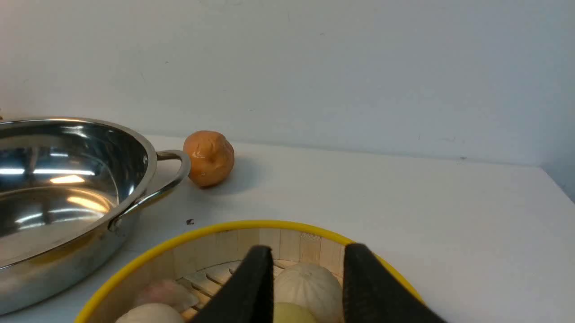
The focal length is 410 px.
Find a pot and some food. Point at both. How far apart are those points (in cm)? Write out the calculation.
Pot: at (78, 162), depth ~ 46.8 cm
Food: at (208, 148), depth ~ 47.7 cm
Offset in the image plane ~ 14.7 cm
Depth offset = 47.7 - 46.8 = 0.9 cm
Total distance = sqrt(offset in the image plane**2 + depth offset**2) = sqrt(14.7**2 + 0.9**2) = 14.7 cm
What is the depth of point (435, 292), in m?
0.362
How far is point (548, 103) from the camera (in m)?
0.539
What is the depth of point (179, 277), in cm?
34.0
